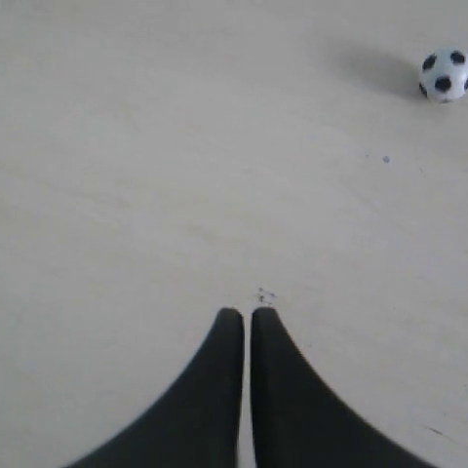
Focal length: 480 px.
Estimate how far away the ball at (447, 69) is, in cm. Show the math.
Actual size ≈ 3.7 cm
Edge pixels: (447, 47), (447, 101)
Apparent size = 101 - 47 = 54 px
Depth = focal length · actual size / apparent size = 480 · 3.7 / 54 = 32.9 cm
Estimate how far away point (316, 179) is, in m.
0.330
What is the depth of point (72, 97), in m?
0.365
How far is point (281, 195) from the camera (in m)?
0.326
